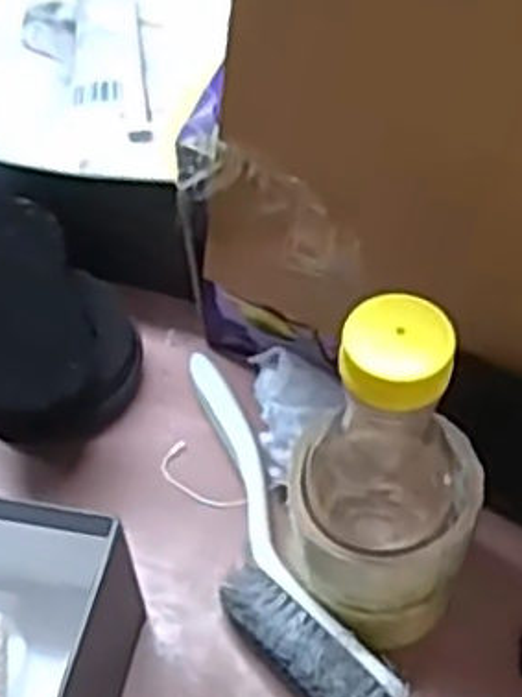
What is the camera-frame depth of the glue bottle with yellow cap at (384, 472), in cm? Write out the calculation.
Edge pixels: (443, 311), (340, 620)
Real size across the view ≈ 13.6 cm
Size in pixels = √((443 − 340)² + (620 − 311)²) = 326 px
Focal length ≈ 1090 px
Depth = focal length × real size ÷ size in pixels = 1090 × 13.6 ÷ 326 = 45.5 cm
